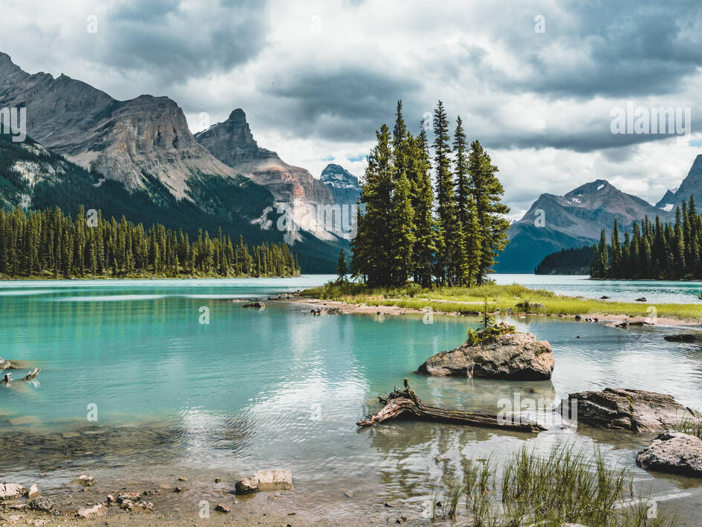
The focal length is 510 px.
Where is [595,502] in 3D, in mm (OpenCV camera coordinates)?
(4905, 4815, 10647)

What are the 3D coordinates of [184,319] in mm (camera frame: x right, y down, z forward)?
(-18753, 6252, 55849)

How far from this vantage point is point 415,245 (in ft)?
249

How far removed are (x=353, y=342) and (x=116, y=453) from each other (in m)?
25.5

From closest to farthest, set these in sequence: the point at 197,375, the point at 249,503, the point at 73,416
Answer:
the point at 249,503
the point at 73,416
the point at 197,375

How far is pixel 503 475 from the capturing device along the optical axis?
12.6 metres

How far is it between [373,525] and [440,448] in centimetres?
556

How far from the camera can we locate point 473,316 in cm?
5593

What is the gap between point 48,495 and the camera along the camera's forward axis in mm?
10792

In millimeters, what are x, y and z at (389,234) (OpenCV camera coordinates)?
(5473, -4234, 74733)

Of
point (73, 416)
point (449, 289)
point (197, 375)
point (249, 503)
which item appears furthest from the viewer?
point (449, 289)

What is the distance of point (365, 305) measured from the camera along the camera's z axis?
6777 cm

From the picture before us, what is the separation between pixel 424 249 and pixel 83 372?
5655cm

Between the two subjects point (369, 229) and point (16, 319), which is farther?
point (369, 229)

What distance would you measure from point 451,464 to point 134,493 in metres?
7.76

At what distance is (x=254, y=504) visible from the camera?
34.7 feet

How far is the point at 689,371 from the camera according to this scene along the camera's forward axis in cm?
2765

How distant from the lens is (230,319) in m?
55.3

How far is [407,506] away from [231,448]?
20.2 feet

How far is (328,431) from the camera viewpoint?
16513mm

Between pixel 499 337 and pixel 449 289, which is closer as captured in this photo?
pixel 499 337

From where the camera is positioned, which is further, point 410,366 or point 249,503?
point 410,366

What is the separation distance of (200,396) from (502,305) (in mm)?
49602
